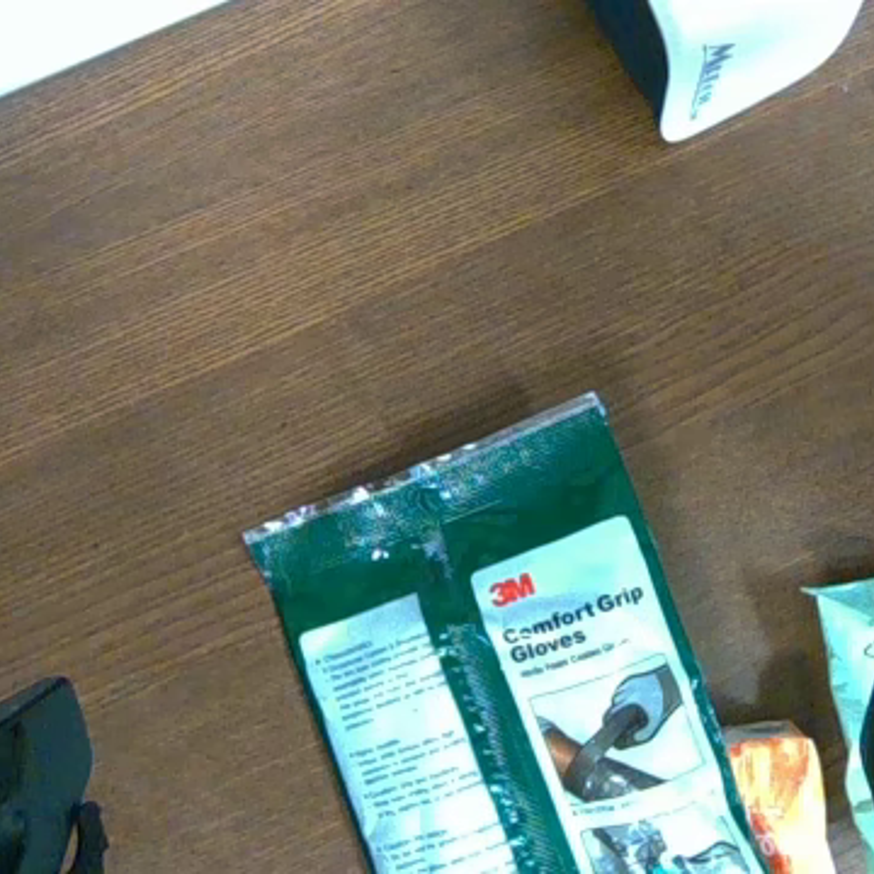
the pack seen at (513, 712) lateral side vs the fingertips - Right
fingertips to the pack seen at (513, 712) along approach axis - 5.2 in
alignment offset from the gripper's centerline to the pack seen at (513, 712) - Right 0.5 in, down 5.2 in
